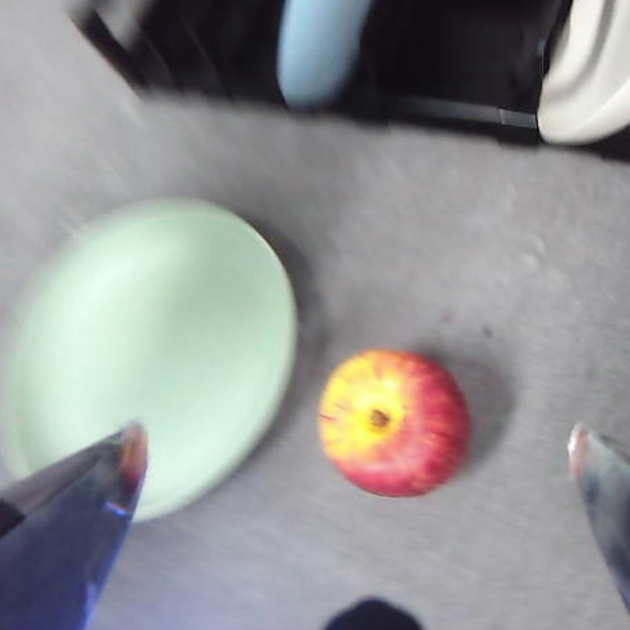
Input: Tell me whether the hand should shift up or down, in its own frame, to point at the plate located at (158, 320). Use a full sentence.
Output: To aim directly at the plate located at (158, 320), the end effector must shift, in its own frame, down.
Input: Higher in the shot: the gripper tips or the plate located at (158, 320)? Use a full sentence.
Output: The plate located at (158, 320) is higher in the shot.
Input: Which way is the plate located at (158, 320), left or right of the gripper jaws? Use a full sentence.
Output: To grasp the plate located at (158, 320), the jaws have to slide left.
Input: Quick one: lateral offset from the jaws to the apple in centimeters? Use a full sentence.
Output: For the fingers to line up with the apple, the hand should shift 1.4 cm to the right.
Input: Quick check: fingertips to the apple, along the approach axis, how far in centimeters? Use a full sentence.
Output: In the pointing direction, the distance still to close between the jaws and the apple is 12.6 cm.
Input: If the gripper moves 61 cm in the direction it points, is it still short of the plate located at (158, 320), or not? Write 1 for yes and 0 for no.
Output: 0
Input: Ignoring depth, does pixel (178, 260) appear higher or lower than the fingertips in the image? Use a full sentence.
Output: Pixel (178, 260) is higher in the image.
